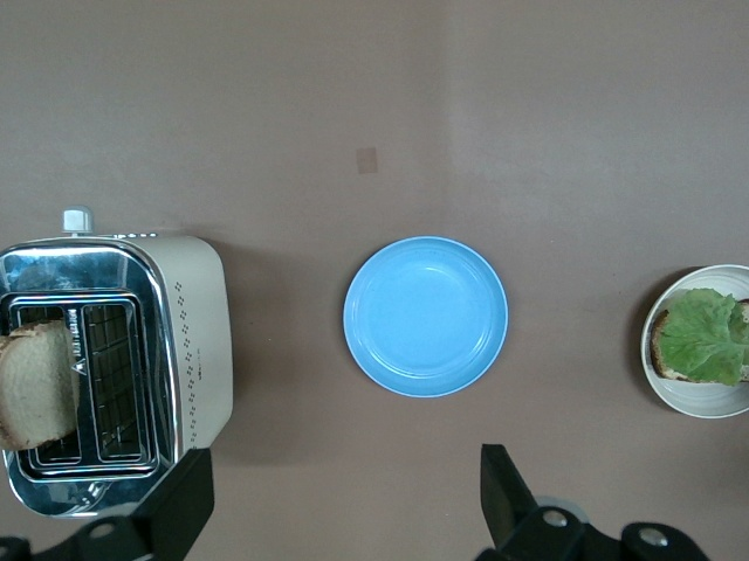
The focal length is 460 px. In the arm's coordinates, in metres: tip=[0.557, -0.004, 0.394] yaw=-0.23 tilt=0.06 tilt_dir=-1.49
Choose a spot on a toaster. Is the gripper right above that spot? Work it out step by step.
Toaster: at (138, 298)
Spot straight below the gripper: (364, 292)
Error right in the picture ≈ -0.183 m
Error up in the picture ≈ 0.025 m
Picture right, in the arm's axes = (cos(yaw), sin(yaw)) = (cos(-0.23), sin(-0.23)) = (0.974, -0.228)
Picture up, in the arm's axes = (-sin(yaw), cos(yaw)) = (0.228, 0.974)
Move = error right * picture right + error up * picture up = -0.183 * (0.974, -0.228) + 0.025 * (0.228, 0.974) = (-0.173, 0.066) m
Goal = tip + move = (0.557, -0.004) + (-0.173, 0.066) = (0.384, 0.062) m
Distance to move = sqrt((-0.173)^2 + 0.066^2) = 0.185 m
Lined up (within 0.02 m)? 0.185 >= 0.02, so no
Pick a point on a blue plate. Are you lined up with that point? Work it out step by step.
Blue plate: at (425, 309)
Spot straight below the gripper: (364, 292)
Error right in the picture ≈ 0.075 m
Error up in the picture ≈ -0.025 m
Picture right, in the arm's axes = (cos(yaw), sin(yaw)) = (cos(-0.23), sin(-0.23)) = (0.974, -0.228)
Picture up, in the arm's axes = (-sin(yaw), cos(yaw)) = (0.228, 0.974)
Move = error right * picture right + error up * picture up = 0.075 * (0.974, -0.228) + (-0.025) * (0.228, 0.974) = (0.067, -0.041) m
Goal = tip + move = (0.557, -0.004) + (0.067, -0.041) = (0.624, -0.045) m
Distance to move = sqrt(0.067^2 + (-0.041)^2) = 0.079 m
Lined up (within 0.02 m)? 0.079 >= 0.02, so no
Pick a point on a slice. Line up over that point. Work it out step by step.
Slice: at (38, 376)
Spot straight below the gripper: (364, 292)
Error right in the picture ≈ -0.264 m
Error up in the picture ≈ -0.035 m
Picture right, in the arm's axes = (cos(yaw), sin(yaw)) = (cos(-0.23), sin(-0.23)) = (0.974, -0.228)
Picture up, in the arm's axes = (-sin(yaw), cos(yaw)) = (0.228, 0.974)
Move = error right * picture right + error up * picture up = -0.264 * (0.974, -0.228) + (-0.035) * (0.228, 0.974) = (-0.265, 0.026) m
Goal = tip + move = (0.557, -0.004) + (-0.265, 0.026) = (0.292, 0.022) m
Distance to move = sqrt((-0.265)^2 + 0.026^2) = 0.266 m
Already lined up (within 0.02 m)? 0.266 >= 0.02, so no
